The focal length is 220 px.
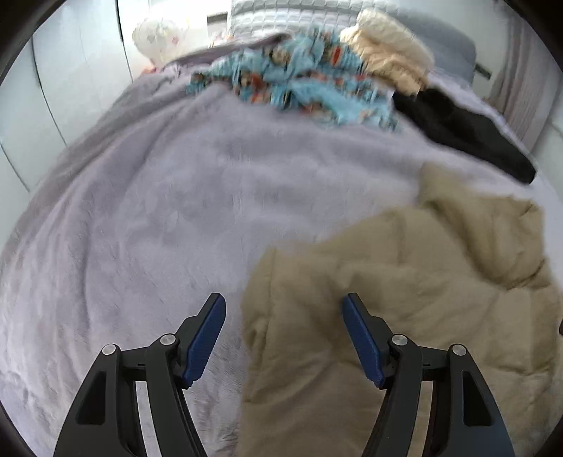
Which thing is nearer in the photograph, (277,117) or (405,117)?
(277,117)

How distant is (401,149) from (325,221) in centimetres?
19.6

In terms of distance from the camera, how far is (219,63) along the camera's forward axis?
17.44 inches

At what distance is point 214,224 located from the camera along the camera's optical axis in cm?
21.0

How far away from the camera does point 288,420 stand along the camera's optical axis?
0.100 m

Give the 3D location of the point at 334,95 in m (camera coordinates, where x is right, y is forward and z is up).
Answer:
(0.092, 0.320, 0.260)

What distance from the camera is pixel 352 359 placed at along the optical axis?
0.123 metres

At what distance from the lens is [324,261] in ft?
0.487

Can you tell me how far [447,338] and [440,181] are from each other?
0.160m

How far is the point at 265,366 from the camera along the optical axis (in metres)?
0.117

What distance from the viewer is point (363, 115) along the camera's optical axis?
324mm

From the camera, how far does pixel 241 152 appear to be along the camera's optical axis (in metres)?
0.274

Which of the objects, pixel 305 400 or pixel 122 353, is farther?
pixel 305 400

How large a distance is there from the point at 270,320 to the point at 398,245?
0.376 feet

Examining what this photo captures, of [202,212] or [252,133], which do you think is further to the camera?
[252,133]

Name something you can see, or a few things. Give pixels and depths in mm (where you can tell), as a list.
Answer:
- lilac fleece cover [158,218]: 213 mm
- blue patterned garment [299,88]: 292 mm
- curtain [520,95]
- cream knit [387,59]
- large tan puffer jacket [404,302]: 140 mm
- black garment [464,133]

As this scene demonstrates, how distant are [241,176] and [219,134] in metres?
0.118

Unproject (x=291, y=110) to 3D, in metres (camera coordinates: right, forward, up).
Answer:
(0.014, 0.328, 0.224)
